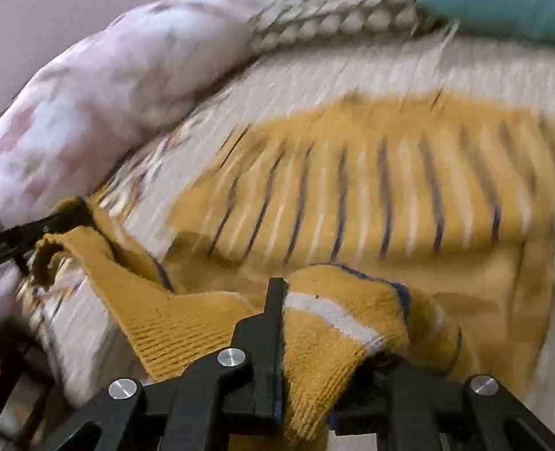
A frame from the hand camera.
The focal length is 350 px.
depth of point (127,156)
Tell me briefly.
Maybe 68.8 cm.
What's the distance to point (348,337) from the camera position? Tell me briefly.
It's 8.4 cm away.
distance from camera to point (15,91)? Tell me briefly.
About 101.3 cm.
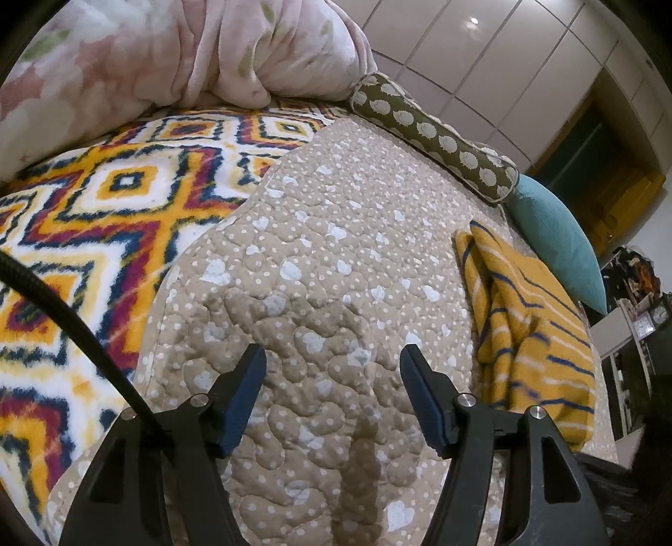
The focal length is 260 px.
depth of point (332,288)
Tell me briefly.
Maybe 16.2 cm.
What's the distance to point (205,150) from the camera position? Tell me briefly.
It's 19.7 cm away.
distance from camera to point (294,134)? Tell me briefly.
About 29.2 cm.
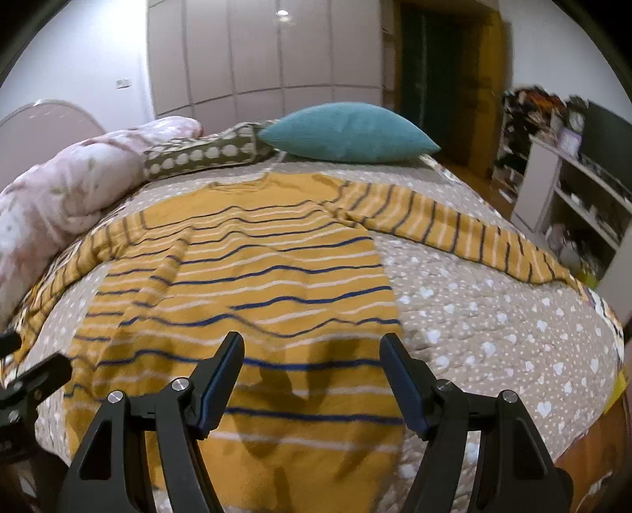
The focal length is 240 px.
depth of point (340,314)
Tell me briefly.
Maybe 20.7 cm.
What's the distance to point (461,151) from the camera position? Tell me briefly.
It's 223.1 cm away.
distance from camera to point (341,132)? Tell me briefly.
About 48.7 cm.
